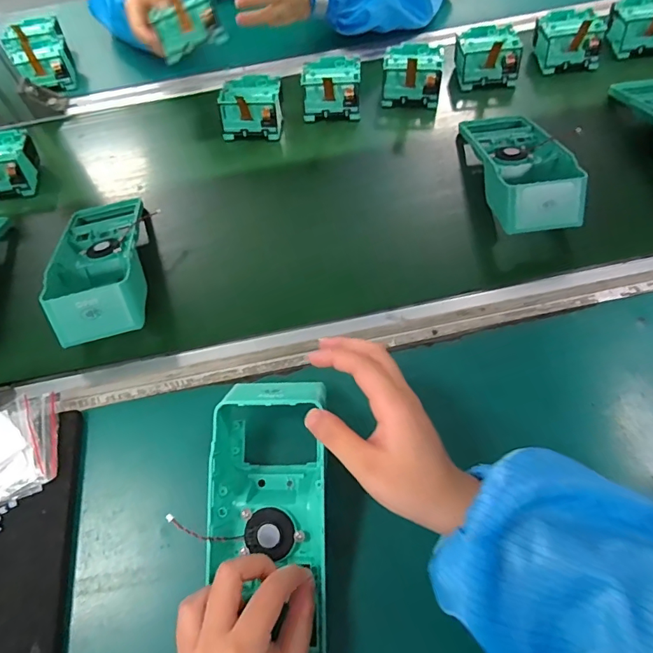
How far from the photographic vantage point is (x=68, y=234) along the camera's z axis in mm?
475

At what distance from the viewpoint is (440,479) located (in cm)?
26.3

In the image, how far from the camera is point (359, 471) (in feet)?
0.88

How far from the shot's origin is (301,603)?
27.4 cm

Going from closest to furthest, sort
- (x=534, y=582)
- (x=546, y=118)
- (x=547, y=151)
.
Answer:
1. (x=534, y=582)
2. (x=547, y=151)
3. (x=546, y=118)

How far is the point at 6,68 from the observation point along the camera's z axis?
562mm

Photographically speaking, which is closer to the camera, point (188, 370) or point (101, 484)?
point (101, 484)

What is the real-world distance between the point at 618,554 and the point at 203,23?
0.61m

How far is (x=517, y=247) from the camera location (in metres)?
0.45

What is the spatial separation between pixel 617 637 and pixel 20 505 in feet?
1.34

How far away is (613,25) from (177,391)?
0.71m

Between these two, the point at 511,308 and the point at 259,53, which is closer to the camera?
the point at 511,308

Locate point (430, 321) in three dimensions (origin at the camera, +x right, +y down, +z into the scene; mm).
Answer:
(97, -4, 412)

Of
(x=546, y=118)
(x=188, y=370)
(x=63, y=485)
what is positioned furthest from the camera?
(x=546, y=118)

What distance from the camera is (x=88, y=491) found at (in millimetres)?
352

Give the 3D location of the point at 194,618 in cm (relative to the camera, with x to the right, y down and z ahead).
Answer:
(-7.7, 17.1, 25.8)

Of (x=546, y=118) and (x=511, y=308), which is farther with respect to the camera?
(x=546, y=118)

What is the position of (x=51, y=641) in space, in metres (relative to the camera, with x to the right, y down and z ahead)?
(-0.189, 0.216, 0.303)

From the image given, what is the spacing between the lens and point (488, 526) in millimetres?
238

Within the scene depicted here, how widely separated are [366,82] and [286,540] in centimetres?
53.9

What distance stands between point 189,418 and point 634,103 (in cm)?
59.9

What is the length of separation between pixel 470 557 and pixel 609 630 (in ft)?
0.27

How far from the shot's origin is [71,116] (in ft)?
2.03
